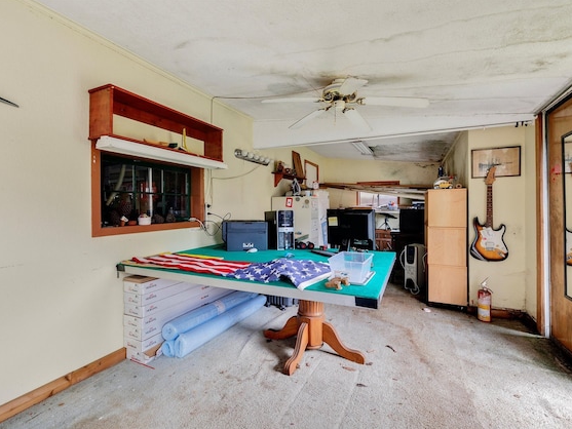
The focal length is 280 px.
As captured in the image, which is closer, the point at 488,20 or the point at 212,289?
the point at 488,20

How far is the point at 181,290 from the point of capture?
2577mm

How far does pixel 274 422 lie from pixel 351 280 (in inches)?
36.9

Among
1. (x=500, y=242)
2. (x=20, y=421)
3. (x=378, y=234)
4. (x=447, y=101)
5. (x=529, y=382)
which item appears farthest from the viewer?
(x=378, y=234)

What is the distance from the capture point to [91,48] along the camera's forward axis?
205cm

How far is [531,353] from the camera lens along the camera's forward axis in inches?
101

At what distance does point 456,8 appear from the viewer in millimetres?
1595

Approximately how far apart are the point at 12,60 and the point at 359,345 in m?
3.31

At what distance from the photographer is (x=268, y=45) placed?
2006 millimetres

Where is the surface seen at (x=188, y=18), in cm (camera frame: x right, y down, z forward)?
(-61, -122, 174)

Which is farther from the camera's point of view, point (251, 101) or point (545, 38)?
point (251, 101)

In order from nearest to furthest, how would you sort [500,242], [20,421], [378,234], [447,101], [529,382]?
[20,421]
[529,382]
[447,101]
[500,242]
[378,234]

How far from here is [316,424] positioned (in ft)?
5.43

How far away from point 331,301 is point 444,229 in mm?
2736

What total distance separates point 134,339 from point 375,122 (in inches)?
130

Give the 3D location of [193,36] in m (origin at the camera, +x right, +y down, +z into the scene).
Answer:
(-0.64, -1.23, 1.94)

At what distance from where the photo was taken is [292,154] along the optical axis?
520cm

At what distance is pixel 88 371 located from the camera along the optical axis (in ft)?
6.62

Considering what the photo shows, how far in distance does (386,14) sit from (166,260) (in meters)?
2.30

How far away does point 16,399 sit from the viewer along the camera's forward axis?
165cm

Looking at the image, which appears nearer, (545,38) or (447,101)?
(545,38)

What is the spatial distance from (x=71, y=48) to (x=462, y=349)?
3.93 metres

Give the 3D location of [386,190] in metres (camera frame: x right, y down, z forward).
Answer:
(2.09, -0.50, 6.12)
